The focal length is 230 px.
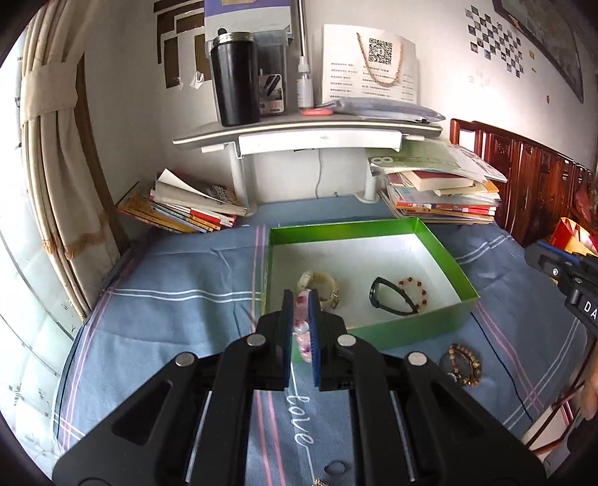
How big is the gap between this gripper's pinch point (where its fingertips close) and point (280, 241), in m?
0.271

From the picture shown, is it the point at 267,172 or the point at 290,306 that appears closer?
the point at 290,306

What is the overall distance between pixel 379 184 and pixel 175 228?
0.546m

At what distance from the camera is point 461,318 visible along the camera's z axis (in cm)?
24.3

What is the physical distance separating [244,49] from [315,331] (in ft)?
1.212

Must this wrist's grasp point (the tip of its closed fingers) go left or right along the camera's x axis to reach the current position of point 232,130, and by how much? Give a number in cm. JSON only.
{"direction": "left", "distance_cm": 9.4}

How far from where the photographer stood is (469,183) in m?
0.407

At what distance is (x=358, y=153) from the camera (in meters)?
0.610

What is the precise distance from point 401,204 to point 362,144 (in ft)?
0.788

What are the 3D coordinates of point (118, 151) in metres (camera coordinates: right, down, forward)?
(-0.466, -0.220, 0.427)

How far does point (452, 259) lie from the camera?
11.31 inches

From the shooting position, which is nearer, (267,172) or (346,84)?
(346,84)

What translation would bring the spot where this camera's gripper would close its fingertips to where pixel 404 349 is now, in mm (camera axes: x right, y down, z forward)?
(143, 116, 128)

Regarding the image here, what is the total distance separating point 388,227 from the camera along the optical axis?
1.294 feet

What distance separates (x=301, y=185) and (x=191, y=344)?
508mm

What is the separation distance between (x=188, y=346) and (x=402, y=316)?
31.5 cm

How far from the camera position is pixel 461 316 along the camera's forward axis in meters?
0.240

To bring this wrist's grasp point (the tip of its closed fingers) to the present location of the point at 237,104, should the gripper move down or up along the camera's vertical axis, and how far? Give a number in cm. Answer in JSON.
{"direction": "up", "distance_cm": 23.8}

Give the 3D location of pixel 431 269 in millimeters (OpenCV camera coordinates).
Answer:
(232, 56, 350)

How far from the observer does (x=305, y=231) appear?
38.9 centimetres

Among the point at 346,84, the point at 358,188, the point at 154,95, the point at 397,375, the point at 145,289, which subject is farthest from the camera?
the point at 358,188

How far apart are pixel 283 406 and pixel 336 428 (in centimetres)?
6.7

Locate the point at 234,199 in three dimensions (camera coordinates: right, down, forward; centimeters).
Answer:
(-16.4, -9.7, 56.7)

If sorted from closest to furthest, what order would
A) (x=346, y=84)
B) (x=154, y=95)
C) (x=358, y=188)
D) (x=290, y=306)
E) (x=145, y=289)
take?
1. (x=290, y=306)
2. (x=145, y=289)
3. (x=346, y=84)
4. (x=154, y=95)
5. (x=358, y=188)

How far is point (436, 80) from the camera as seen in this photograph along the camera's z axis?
49.2 cm

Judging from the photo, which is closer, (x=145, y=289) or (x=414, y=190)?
(x=145, y=289)

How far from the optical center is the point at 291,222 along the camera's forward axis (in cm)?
55.4
